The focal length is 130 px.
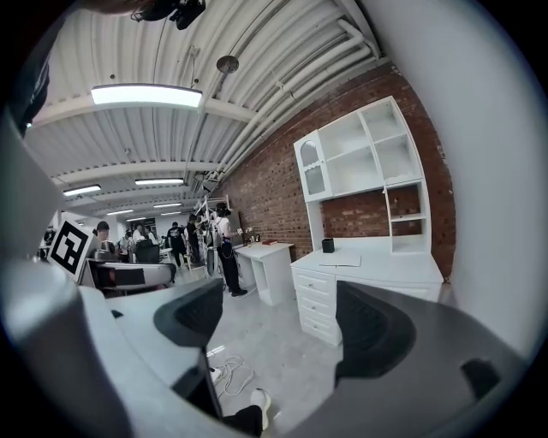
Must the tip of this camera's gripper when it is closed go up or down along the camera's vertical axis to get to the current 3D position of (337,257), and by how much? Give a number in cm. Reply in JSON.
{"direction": "down", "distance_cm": 26.8}

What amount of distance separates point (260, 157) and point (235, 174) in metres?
1.134

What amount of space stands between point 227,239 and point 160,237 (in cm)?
348.9

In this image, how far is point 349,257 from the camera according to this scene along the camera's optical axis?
928mm

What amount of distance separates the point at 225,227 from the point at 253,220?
2.841 ft

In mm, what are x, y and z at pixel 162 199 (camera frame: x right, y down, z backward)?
(-4027, -685, -3676)

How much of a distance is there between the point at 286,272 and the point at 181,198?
14.895 feet

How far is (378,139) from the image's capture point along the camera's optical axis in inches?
33.55

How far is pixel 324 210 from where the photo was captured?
1.482 metres

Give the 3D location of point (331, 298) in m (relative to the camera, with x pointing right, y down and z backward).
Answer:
(0.387, 0.556, -0.791)

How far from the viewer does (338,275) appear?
0.742 m

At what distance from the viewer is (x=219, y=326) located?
123.3 centimetres

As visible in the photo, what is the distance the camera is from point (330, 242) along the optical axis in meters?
1.138

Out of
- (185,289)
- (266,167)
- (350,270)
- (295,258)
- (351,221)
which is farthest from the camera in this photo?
(266,167)

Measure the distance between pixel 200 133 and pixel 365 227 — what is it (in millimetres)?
2984

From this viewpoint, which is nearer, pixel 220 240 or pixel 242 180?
pixel 220 240

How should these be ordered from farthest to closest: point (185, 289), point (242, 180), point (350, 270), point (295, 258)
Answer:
point (242, 180) > point (295, 258) > point (350, 270) > point (185, 289)

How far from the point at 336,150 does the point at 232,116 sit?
1.573 metres

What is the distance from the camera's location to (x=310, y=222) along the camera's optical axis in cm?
128.7

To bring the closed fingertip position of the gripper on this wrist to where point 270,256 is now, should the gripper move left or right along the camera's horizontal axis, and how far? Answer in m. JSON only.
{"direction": "left", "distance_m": 0.076}

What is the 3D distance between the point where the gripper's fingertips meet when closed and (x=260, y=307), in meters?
1.889

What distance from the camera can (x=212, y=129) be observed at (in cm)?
196.2

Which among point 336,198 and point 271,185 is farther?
point 271,185

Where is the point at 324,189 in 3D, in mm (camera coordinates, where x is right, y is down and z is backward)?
(434, -267, -1111)

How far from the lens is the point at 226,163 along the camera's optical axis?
2756 millimetres

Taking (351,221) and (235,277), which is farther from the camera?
(235,277)

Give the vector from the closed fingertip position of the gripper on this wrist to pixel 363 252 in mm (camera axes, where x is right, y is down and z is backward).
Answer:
(734, 229, -846)
